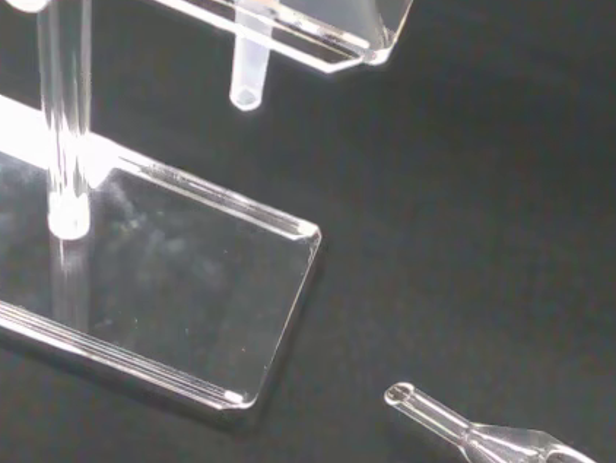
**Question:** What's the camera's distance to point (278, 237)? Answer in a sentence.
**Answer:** From the lens, point (278, 237) is about 401 millimeters away.

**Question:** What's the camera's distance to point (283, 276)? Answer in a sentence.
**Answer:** From the lens, point (283, 276) is about 390 millimeters away.

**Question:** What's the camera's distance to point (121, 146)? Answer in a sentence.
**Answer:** From the lens, point (121, 146) is about 411 millimeters away.

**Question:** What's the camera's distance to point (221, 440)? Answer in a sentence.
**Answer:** From the lens, point (221, 440) is about 344 millimeters away.

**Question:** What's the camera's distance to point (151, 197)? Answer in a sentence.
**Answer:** From the lens, point (151, 197) is about 398 millimeters away.

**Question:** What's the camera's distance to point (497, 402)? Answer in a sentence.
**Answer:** From the lens, point (497, 402) is about 378 millimeters away.

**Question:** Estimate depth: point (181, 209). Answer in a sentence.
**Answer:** The z-distance from the camera to point (181, 209) is 399 millimeters.

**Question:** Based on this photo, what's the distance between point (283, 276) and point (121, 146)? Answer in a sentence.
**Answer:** A string stretched from point (283, 276) to point (121, 146) would measure 96 millimeters.

